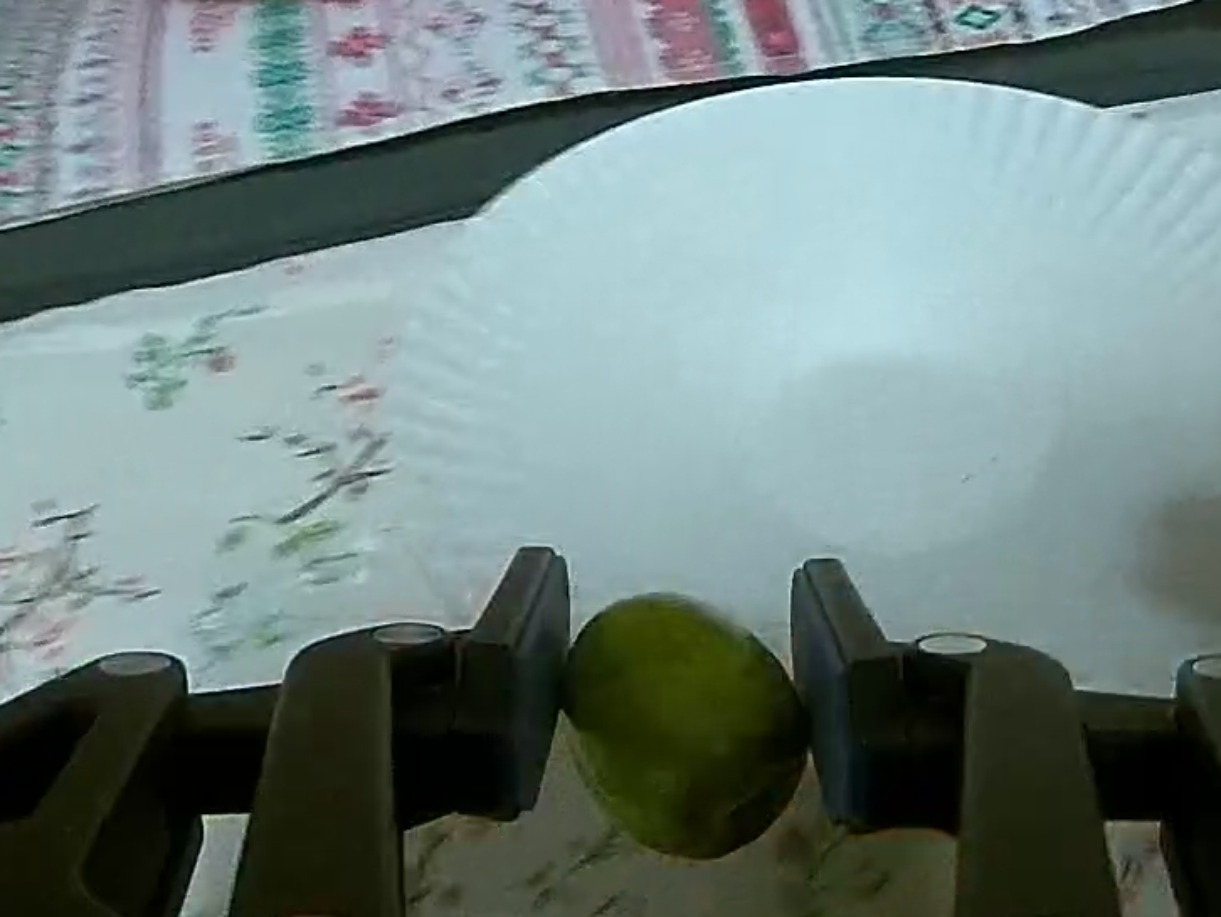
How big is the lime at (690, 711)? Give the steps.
True span ≈ 2.5 cm
Edge pixels: (601, 801), (759, 643)
Apparent span = √((759 − 601)² + (801 − 643)²) = 223 px
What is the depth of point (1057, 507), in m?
0.26
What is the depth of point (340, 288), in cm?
33.6
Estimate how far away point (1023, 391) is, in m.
0.29
